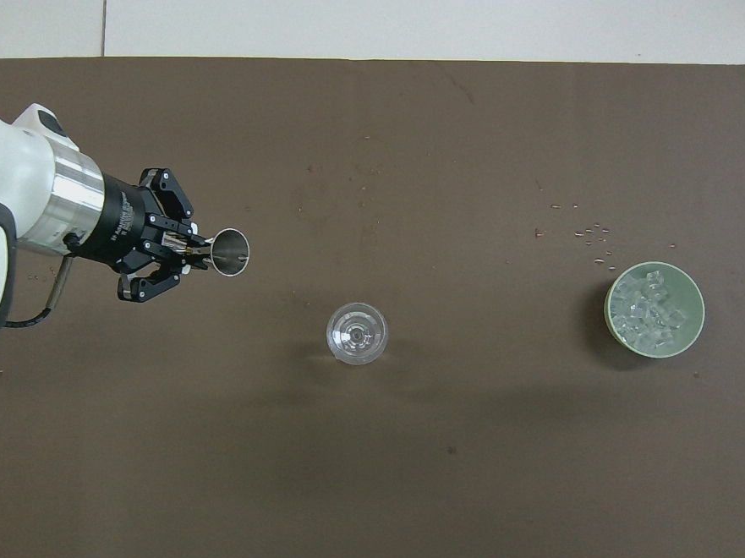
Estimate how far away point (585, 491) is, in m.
0.827
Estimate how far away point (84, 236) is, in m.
0.451
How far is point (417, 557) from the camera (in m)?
0.816
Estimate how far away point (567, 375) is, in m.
0.843
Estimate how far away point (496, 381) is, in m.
0.844
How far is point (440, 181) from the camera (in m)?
0.879
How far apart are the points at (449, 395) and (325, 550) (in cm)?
28.2
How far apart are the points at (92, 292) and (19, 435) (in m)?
0.228
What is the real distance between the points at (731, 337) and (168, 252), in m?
0.798
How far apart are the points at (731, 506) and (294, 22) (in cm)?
96.6
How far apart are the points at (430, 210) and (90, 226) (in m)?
0.545
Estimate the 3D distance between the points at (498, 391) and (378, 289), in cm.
23.0
